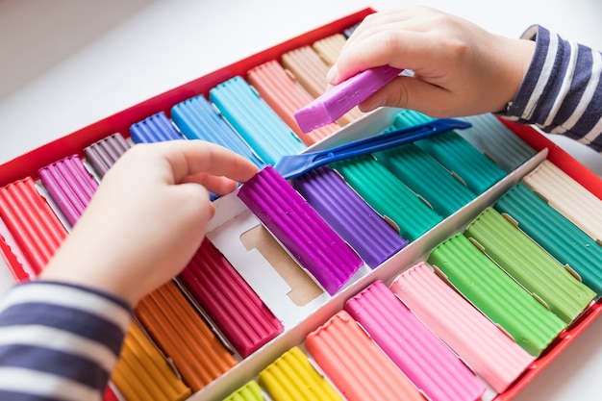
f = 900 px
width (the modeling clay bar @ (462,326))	0.021 m.
